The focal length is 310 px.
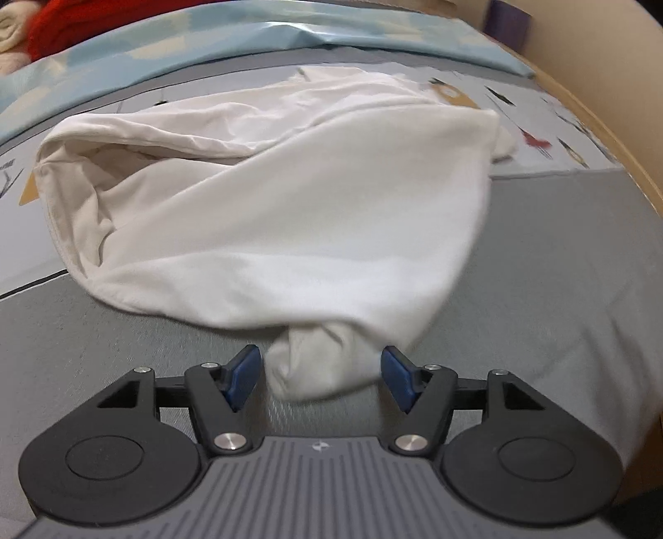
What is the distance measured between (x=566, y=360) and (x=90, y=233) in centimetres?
39.3

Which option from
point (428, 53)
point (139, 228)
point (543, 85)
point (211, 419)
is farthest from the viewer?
point (543, 85)

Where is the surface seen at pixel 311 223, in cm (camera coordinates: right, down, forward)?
(-1.0, -4.0, 22.5)

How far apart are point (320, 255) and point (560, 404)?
0.221 metres

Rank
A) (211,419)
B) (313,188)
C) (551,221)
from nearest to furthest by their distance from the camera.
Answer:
1. (211,419)
2. (313,188)
3. (551,221)

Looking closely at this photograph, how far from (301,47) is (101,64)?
1.307 feet

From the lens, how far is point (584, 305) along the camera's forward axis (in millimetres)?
224

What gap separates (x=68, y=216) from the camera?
0.168 meters

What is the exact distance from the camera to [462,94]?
17.12 inches

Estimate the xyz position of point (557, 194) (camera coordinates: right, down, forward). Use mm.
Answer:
(313, -112, 317)

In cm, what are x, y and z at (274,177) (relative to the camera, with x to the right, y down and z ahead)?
(-3.9, -7.8, 23.0)

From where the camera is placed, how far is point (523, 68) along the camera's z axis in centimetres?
64.0

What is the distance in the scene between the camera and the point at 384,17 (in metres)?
0.609

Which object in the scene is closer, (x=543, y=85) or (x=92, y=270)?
(x=92, y=270)

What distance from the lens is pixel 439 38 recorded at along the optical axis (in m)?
0.627

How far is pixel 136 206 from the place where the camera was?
8.40 inches

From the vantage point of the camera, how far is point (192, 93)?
0.345 m

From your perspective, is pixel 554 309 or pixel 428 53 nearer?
pixel 554 309

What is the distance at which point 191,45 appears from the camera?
0.406 meters

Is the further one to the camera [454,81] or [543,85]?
[543,85]

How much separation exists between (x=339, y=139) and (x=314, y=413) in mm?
211

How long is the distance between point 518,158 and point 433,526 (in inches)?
17.69

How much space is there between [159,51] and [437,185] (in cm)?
53.8
